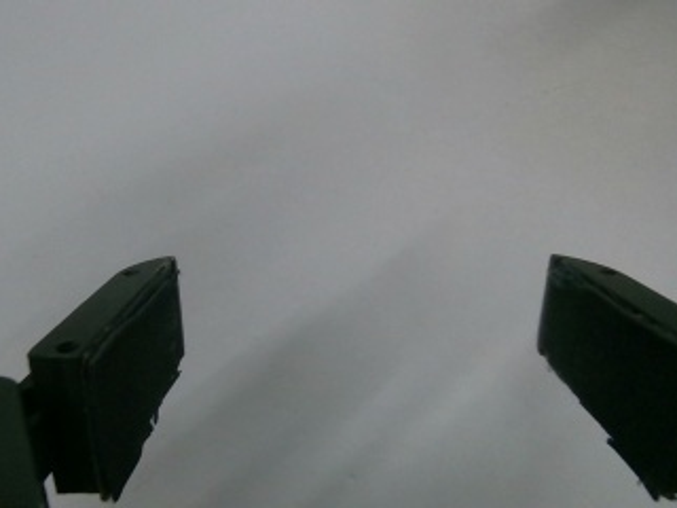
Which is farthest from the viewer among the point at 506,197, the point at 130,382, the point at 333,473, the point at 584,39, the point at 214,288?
the point at 584,39

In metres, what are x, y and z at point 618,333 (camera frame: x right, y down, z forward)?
(0.045, 0.013, 0.077)

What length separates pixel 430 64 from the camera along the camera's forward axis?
19.9 centimetres

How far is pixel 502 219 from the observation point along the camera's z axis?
0.542 feet

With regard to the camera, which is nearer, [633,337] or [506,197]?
[633,337]

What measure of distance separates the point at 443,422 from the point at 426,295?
3.9cm

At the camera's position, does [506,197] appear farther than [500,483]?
Yes

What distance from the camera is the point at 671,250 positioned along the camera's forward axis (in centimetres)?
16.4

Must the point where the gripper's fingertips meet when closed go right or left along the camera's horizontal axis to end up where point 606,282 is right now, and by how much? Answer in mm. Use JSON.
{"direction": "right", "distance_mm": 44}

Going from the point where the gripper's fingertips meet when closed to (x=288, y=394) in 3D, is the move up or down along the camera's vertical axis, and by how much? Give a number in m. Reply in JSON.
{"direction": "down", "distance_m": 0.033}

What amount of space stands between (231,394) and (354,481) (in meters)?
0.041

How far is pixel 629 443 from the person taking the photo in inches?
2.99

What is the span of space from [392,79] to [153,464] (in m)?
0.166

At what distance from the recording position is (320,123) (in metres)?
0.180

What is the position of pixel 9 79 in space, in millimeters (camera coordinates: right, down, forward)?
(-136, -72, 180)

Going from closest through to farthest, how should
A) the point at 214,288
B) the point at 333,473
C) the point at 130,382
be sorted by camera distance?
the point at 130,382
the point at 333,473
the point at 214,288

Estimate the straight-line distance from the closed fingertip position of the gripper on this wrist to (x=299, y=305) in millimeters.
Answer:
36

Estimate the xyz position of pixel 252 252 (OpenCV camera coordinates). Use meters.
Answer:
(-0.029, 0.000, 0.152)

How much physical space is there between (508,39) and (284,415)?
0.615ft

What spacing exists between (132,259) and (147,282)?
7.5cm

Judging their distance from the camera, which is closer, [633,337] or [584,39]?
[633,337]

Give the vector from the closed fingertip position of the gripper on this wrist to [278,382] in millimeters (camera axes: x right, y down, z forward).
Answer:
(-21, 30, 20)

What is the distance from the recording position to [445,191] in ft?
0.555

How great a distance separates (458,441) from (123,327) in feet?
0.325

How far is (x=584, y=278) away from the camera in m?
0.086

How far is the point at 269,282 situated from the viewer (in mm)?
148

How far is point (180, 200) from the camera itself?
0.160 meters
